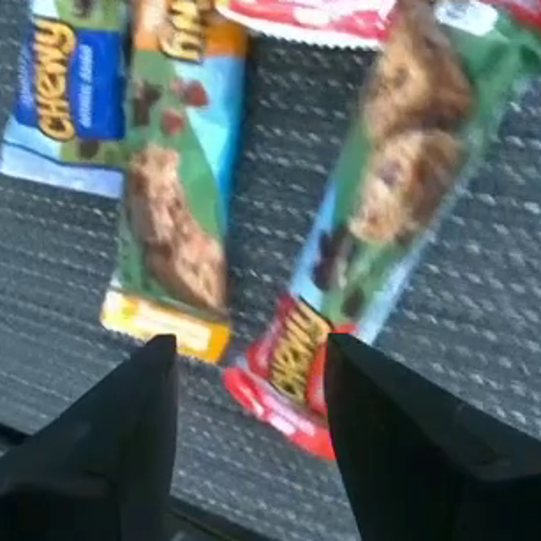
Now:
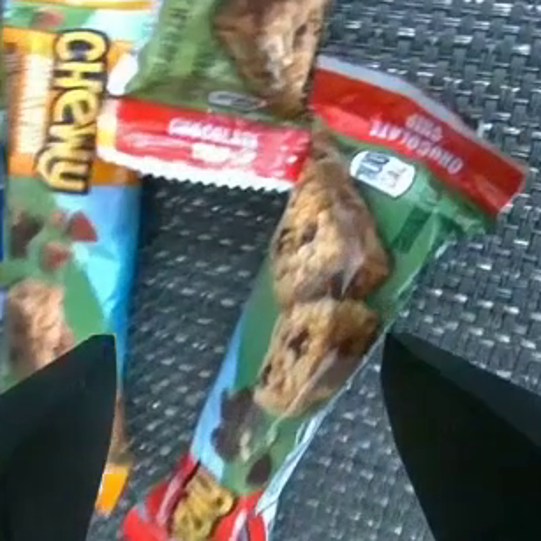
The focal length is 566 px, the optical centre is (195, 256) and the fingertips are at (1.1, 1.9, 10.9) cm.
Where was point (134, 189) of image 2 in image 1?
[240, 62]
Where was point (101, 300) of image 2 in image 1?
[210, 163]
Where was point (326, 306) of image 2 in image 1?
[416, 141]
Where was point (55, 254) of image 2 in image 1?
[173, 119]
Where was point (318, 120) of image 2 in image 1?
out of view
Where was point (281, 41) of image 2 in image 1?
out of view
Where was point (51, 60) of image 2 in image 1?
out of view
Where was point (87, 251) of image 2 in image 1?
[199, 116]
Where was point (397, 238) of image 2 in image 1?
[480, 70]
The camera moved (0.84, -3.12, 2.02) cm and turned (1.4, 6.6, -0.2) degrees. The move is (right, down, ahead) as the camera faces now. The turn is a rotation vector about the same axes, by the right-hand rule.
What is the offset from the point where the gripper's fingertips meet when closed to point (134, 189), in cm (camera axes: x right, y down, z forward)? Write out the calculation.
Same point in image 1: (240, 62)
Lens distortion: small
Without the rotation = (240, 62) rotated by (-1.4, -6.6, 0.2) degrees = (175, 78)
Disparity in y = 78 − 189 = -111 px
Pixels from centre = 78 − 256 = -178 px
Depth = (focal length × move down − pixels from centre × move ahead) ÷ disparity = (566 × (-3.12) − (-178) × 2.02) ÷ (-111) = (-1765.92 − (-359.56)) ÷ (-111) = -1406.36 ÷ (-111) = 12.7 cm
Right of the camera = (x − centre x) × depth ÷ focal length = (134 − 195) × 12.7 ÷ 566 = -1.4 cm
Down from the camera = (y − centre y) × depth ÷ focal length = (189 − 256) × 12.7 ÷ 566 = -1.5 cm
Offset = (right, down, depth) − fingertips = (-1.4, -1.5, 12.7) − (1.1, 1.9, 10.9) = (-2.5, -3.4, 1.8) cm
Is that point where the fingertips would close? no
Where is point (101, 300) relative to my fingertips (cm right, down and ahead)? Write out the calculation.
Same point in image 1: (210, 163)
Lens distortion: small
Without the rotation = (210, 163) rotated by (-1.4, -6.6, 0.2) degrees = (145, 177)
Disparity in y = 177 − 300 = -123 px
Pixels from centre = 177 − 256 = -79 px
Depth = (focal length × move down − pixels from centre × move ahead) ÷ disparity = (566 × (-3.12) − (-79) × 2.02) ÷ (-123) = (-1765.92 − (-159.58)) ÷ (-123) = -1606.34 ÷ (-123) = 13.1 cm
Right of the camera = (x − centre x) × depth ÷ focal length = (101 − 195) × 13.1 ÷ 566 = -2.2 cm
Down from the camera = (y − centre y) × depth ÷ focal length = (300 − 256) × 13.1 ÷ 566 = 1.0 cm
Offset = (right, down, depth) − fingertips = (-2.2, 1.0, 13.1) − (1.1, 1.9, 10.9) = (-3.3, -0.9, 2.2) cm
Is that point where the fingertips would close? no
